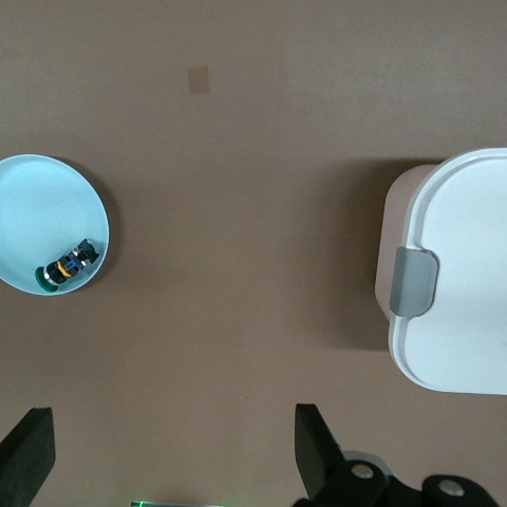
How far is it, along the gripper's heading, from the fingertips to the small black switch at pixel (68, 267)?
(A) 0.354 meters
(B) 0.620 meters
(A) 0.354 meters
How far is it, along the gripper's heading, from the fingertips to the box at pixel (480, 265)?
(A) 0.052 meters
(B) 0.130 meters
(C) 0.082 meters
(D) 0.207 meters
(D) 0.207 meters
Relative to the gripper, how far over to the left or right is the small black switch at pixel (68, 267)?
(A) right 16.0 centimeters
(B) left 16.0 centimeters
(B) left 16.0 centimeters
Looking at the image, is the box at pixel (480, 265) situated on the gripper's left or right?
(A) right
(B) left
(A) right
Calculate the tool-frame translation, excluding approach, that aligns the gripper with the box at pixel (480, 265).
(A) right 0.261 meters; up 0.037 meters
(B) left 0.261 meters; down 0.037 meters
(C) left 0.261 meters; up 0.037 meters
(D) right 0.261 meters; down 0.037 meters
(A) right 0.261 meters; up 0.037 meters
